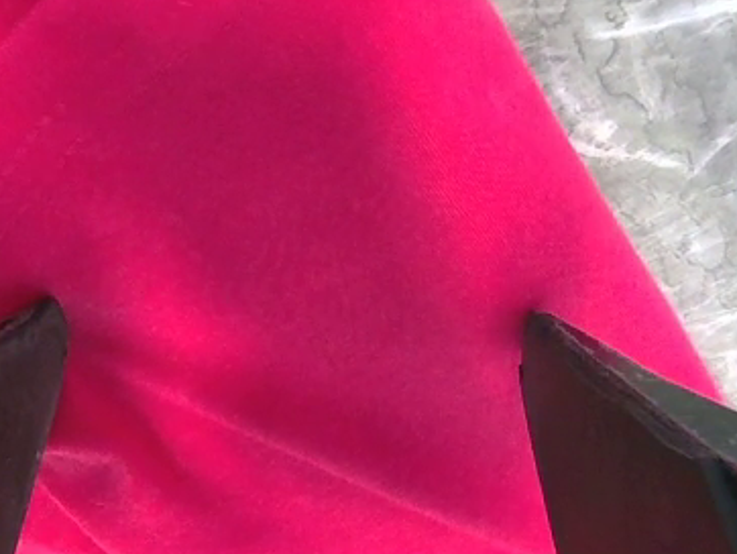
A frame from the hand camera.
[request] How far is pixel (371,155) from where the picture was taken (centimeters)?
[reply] about 13.7cm
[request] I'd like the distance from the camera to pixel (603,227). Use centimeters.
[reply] about 15.8cm
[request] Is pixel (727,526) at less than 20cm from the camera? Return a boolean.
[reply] true
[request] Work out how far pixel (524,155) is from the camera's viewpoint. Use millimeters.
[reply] about 145mm
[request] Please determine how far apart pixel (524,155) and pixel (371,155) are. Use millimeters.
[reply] about 29mm
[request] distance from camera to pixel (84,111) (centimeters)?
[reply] about 12.5cm
